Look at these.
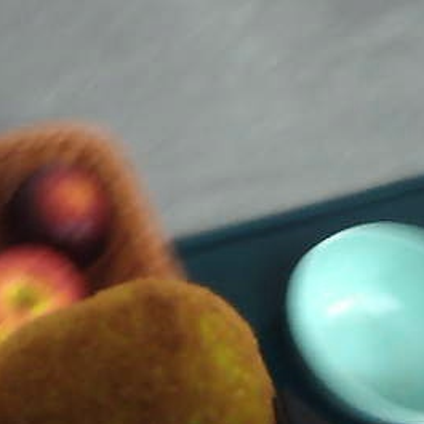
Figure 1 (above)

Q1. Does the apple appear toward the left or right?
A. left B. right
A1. A

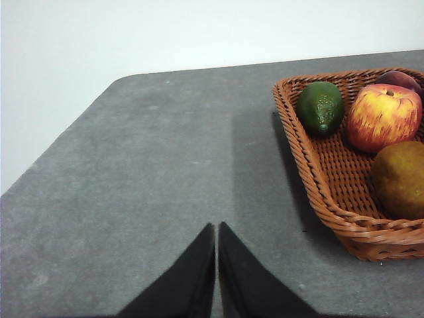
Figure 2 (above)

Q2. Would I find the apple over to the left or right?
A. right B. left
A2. A

